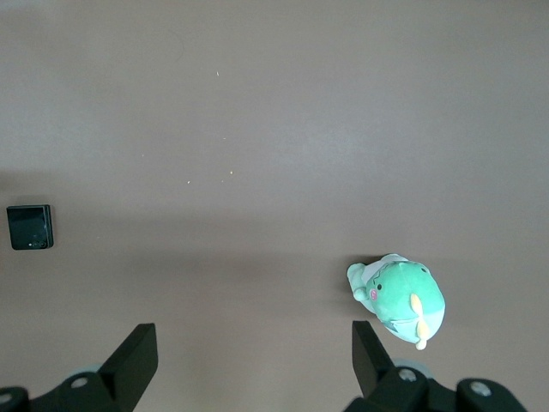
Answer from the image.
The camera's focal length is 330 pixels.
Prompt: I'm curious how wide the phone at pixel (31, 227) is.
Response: about 0.077 metres

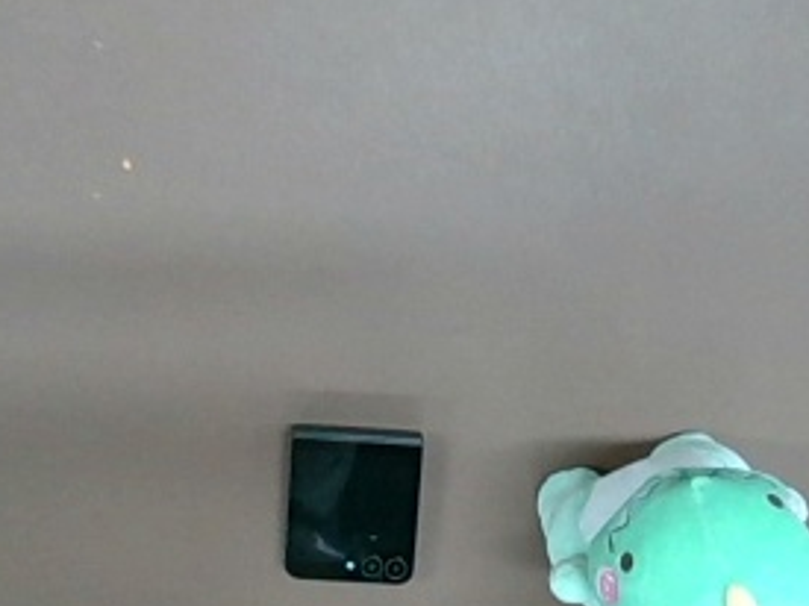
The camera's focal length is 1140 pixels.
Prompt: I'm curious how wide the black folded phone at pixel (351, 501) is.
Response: about 0.071 metres

